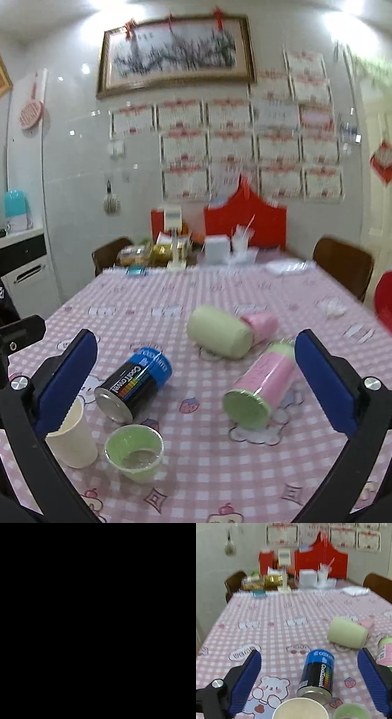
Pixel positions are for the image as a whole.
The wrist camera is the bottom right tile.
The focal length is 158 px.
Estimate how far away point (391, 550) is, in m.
1.437
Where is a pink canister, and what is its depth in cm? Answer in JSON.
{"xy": [387, 656], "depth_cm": 31.0}
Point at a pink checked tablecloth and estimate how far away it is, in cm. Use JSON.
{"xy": [268, 633], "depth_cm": 49.6}
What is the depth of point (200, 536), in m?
1.031
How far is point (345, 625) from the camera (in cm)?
42.3
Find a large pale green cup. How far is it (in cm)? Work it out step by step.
Position in the image: (346, 636)
Edge pixels: (343, 646), (352, 621)
Apparent size = sqrt((352 - 343)^2 + (646 - 621)^2) = 27 px
Physical size ≈ 7.2 cm
Depth = focal length * physical size / apparent size = 158 * 7.2 / 27 = 42.1 cm
